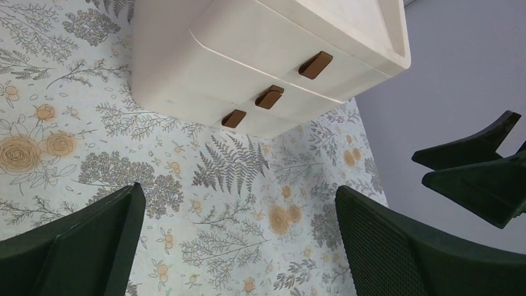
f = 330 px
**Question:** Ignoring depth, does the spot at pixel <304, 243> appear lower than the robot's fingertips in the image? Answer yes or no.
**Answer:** Yes.

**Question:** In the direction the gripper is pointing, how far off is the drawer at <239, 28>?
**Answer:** 20.4 cm in the pointing direction.

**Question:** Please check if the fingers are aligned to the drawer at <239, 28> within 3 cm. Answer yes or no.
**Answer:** no

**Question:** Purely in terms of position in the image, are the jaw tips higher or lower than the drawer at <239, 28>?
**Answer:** The jaw tips are lower in the image.

